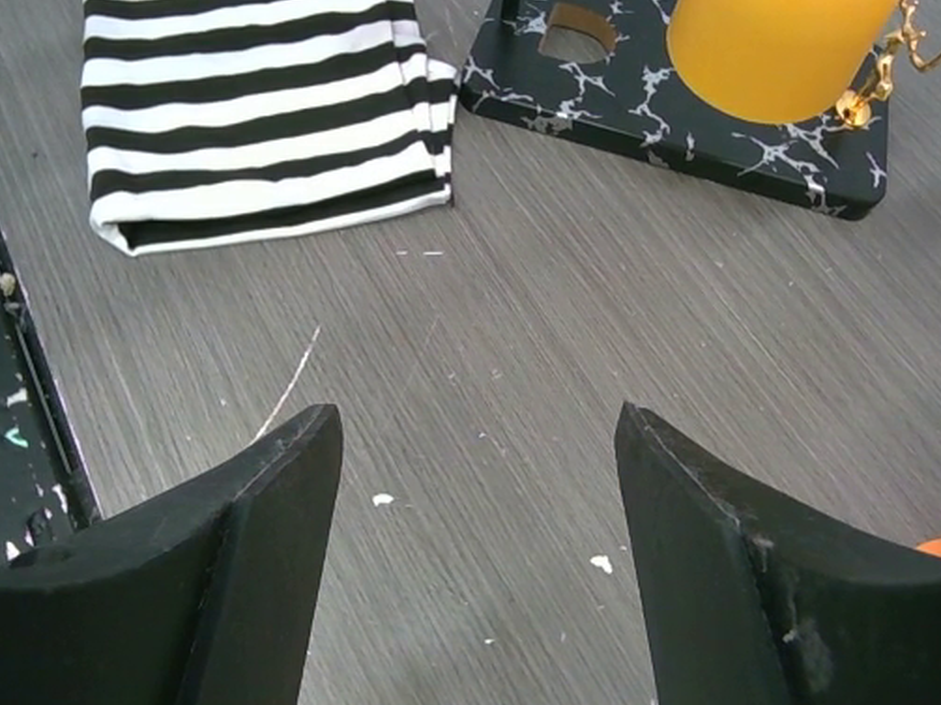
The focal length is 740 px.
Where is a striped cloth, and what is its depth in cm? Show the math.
Location: (266, 100)
Edge pixels: (83, 77), (426, 50)
Size in the image = sqrt((426 - 83)^2 + (77 - 50)^2) = 344 px
Actual size: about 20.1 cm
Distance = focal length * actual size / size in the image = 740 * 20.1 / 344 = 43.2 cm
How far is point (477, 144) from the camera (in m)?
0.442
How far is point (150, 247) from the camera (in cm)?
38.8
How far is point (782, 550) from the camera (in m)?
0.074
